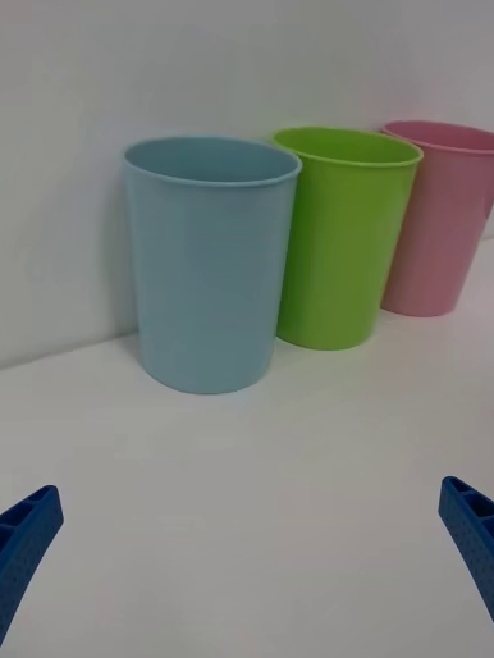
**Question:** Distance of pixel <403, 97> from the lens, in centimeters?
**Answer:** 67.5 centimeters

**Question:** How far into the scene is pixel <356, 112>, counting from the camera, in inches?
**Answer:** 25.4 inches

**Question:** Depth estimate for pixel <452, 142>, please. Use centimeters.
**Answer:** 70.6 centimeters

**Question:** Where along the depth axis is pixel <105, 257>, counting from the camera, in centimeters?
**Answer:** 55.2 centimeters

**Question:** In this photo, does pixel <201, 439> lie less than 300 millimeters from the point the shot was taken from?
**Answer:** No

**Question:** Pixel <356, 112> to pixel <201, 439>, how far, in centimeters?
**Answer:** 45.4 centimeters

